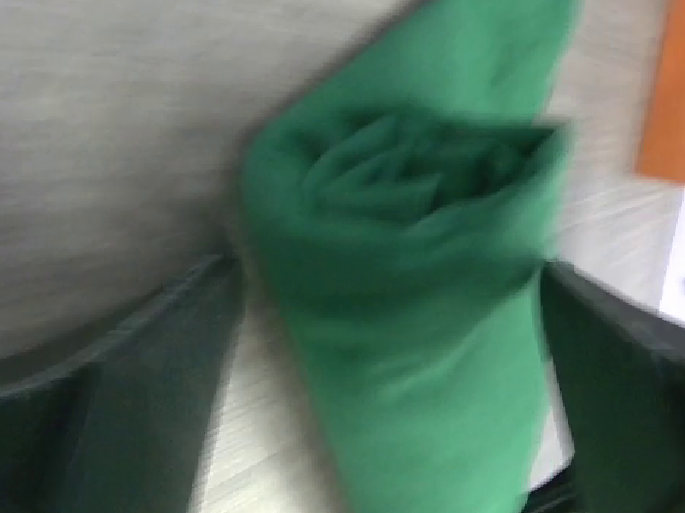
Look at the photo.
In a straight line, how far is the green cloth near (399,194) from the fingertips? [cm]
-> 2.1 cm
